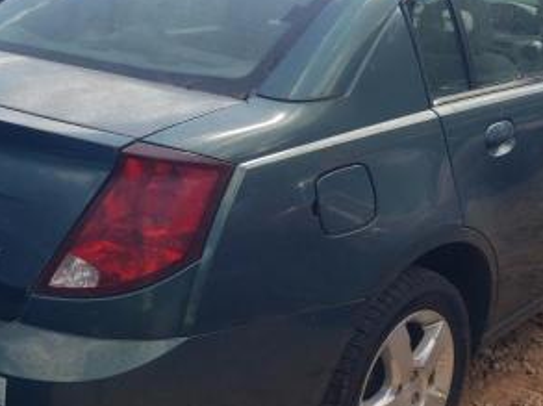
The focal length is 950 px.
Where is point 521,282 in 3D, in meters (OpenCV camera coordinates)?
(0.80, 0.26, 3.09)

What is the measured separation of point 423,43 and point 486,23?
1.27 ft

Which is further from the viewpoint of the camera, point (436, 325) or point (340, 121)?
point (436, 325)

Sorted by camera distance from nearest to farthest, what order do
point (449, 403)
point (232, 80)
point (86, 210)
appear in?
point (86, 210)
point (232, 80)
point (449, 403)

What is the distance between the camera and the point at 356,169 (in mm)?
2310

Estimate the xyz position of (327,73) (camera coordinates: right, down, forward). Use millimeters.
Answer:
(135, -318, 2351)

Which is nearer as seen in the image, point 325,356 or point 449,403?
point 325,356

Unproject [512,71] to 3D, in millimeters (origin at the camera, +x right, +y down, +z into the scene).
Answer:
(739, -404, 2969)

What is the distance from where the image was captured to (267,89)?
2.30 meters

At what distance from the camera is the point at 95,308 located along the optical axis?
199cm

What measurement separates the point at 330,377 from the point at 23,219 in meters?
0.84

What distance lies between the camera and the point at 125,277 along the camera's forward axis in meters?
2.00

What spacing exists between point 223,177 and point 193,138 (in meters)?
0.11

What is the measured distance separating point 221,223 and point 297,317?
32cm

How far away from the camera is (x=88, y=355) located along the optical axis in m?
1.97

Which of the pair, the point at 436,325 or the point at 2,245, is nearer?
the point at 2,245

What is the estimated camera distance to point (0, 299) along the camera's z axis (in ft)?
6.81

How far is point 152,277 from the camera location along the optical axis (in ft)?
6.55

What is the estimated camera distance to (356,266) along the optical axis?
2294 millimetres

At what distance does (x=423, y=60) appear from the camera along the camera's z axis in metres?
2.61

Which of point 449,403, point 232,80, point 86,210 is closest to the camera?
point 86,210

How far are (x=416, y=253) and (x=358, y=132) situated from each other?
0.36 metres

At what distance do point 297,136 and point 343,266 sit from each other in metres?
0.33
